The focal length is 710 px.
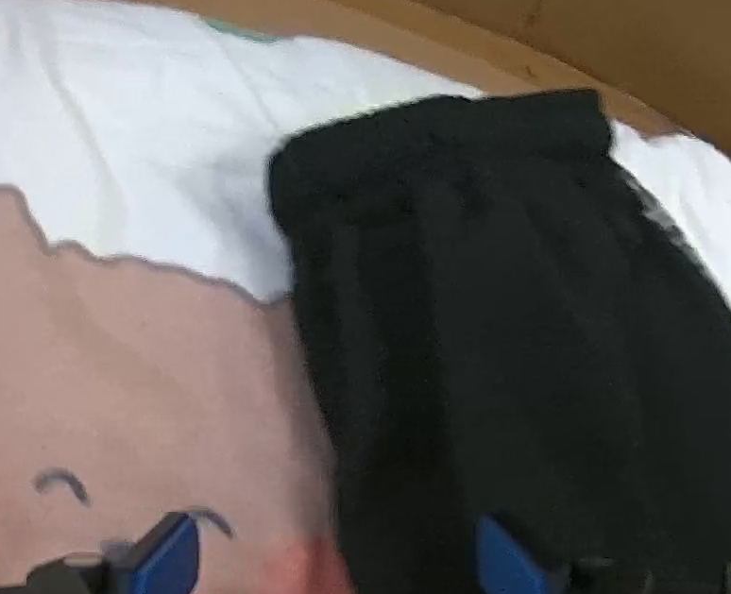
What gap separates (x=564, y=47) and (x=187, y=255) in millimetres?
292

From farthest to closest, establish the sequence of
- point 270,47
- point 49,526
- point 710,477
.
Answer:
point 270,47
point 710,477
point 49,526

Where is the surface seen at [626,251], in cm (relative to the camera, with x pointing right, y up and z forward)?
(10.5, 2.0, 26.9)

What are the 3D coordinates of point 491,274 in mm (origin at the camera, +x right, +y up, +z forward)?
(41, 8, 226)

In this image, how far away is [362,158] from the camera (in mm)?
220

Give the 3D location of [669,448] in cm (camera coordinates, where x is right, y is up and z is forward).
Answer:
(11.3, -5.4, 23.6)

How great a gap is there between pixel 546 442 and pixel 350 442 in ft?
0.189

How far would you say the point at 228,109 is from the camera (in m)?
0.263

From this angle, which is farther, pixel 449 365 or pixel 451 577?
pixel 449 365

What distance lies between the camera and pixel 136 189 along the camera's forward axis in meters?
0.234

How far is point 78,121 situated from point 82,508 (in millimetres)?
139

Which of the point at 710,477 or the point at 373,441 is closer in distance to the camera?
the point at 373,441

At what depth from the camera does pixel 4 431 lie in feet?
0.594

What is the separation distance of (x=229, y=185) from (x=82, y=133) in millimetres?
58

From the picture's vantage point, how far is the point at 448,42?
1.250 feet

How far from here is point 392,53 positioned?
35.7cm

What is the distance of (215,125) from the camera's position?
258mm

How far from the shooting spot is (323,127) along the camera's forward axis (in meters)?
0.221

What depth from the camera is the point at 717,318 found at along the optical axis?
0.270 m

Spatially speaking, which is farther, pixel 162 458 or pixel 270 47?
pixel 270 47

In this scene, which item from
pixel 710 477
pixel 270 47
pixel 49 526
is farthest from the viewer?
pixel 270 47

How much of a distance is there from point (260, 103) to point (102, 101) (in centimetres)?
6.3

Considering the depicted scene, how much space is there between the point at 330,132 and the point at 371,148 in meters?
0.014
